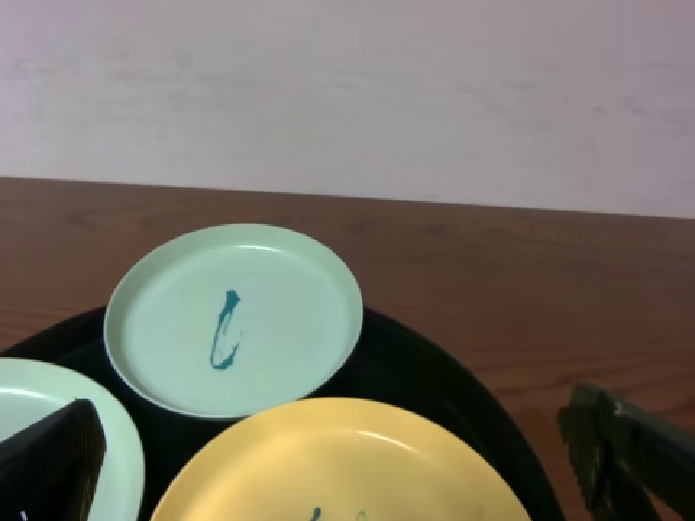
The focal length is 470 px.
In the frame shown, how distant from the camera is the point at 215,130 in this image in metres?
0.566

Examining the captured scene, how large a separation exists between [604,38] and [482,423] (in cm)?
45.4

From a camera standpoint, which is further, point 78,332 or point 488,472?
point 78,332

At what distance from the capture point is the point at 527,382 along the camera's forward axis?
1.126ft

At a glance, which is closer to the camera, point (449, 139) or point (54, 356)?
point (54, 356)

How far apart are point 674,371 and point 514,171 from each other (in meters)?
0.301

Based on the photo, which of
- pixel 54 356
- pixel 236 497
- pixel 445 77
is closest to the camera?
pixel 236 497

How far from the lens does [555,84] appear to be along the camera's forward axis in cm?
54.4

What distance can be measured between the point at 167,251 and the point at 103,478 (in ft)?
0.590

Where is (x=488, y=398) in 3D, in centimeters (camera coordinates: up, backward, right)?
(-8.9, -30.8, 9.0)

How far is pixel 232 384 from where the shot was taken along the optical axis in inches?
11.95

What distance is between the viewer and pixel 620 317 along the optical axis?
422 mm

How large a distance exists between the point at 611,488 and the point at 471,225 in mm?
490

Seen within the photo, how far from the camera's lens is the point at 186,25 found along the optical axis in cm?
50.8

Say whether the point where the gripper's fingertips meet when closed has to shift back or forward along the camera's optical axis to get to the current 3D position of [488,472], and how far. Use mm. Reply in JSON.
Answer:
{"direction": "forward", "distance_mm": 158}

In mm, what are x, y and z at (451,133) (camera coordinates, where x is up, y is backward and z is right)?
(152, -569, 123)

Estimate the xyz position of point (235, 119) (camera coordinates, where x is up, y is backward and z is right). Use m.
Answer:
(0.170, -0.559, -0.136)

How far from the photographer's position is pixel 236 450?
0.832ft

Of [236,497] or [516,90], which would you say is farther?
[516,90]

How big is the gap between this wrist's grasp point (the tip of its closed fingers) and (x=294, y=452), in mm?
186

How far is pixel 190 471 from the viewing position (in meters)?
0.235

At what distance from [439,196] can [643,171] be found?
0.249 m

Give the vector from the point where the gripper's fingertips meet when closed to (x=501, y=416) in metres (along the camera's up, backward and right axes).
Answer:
(-0.062, -0.202, 0.101)

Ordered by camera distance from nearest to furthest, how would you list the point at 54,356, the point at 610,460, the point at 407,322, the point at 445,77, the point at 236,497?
the point at 610,460, the point at 236,497, the point at 54,356, the point at 407,322, the point at 445,77

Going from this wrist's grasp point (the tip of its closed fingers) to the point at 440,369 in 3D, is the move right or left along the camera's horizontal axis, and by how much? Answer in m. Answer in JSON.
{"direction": "right", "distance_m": 0.070}

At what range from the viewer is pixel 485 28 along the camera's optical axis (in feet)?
1.686

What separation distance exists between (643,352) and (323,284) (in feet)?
0.850
